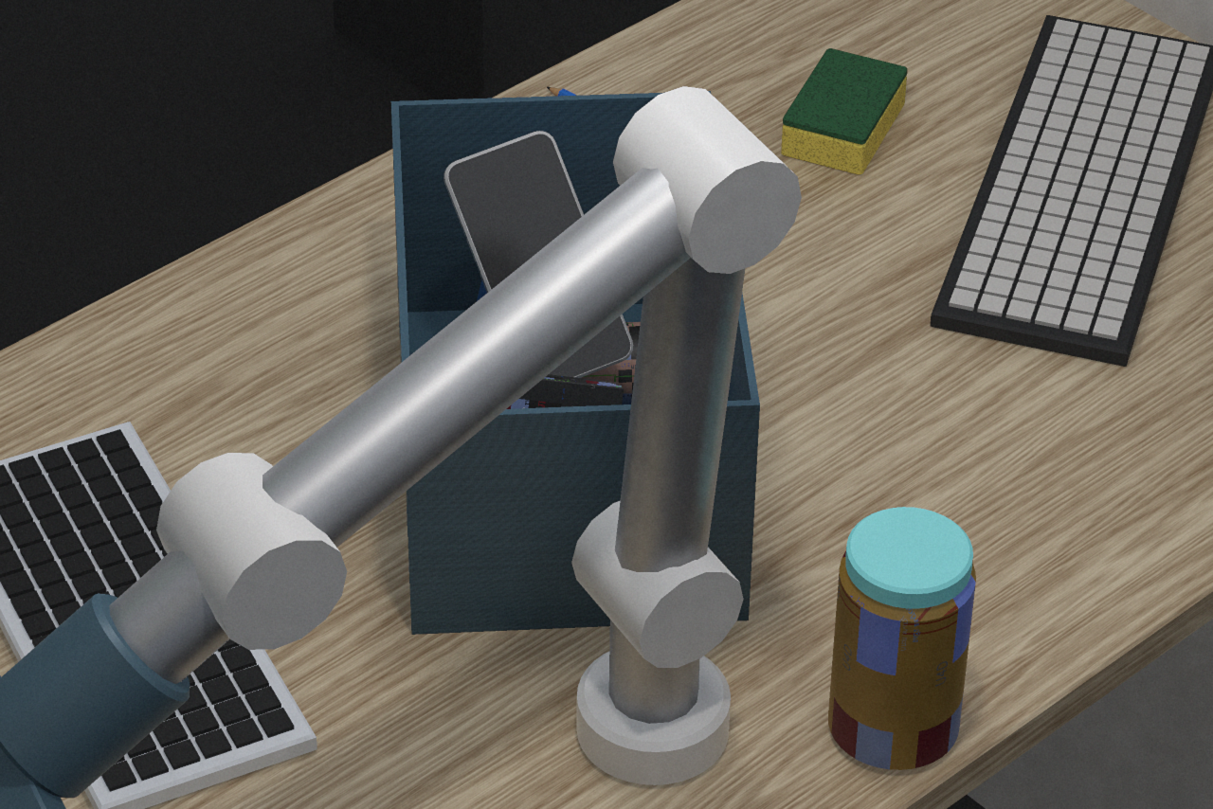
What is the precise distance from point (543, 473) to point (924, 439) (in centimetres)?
31.9

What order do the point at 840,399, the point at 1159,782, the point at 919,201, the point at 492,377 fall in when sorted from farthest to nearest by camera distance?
the point at 1159,782 > the point at 919,201 > the point at 840,399 > the point at 492,377

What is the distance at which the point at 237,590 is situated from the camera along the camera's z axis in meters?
1.66

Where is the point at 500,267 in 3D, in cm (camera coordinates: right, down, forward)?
(-6.4, -8.2, 210.9)

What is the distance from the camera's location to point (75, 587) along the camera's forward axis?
2.08m

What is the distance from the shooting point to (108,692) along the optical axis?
1.68 meters

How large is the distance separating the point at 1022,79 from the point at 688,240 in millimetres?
805

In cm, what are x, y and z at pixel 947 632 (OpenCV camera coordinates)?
(18.7, 12.5, 192.3)

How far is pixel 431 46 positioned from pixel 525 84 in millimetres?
1489

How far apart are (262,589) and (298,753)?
0.34m

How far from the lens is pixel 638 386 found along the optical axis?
1.84 m

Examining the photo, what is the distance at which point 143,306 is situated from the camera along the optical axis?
90.51 inches

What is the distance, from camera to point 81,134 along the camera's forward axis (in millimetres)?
3951

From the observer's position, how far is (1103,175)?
7.839 feet

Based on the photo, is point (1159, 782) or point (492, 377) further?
point (1159, 782)

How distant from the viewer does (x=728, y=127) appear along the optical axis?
1.75 metres

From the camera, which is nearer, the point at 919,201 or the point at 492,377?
the point at 492,377
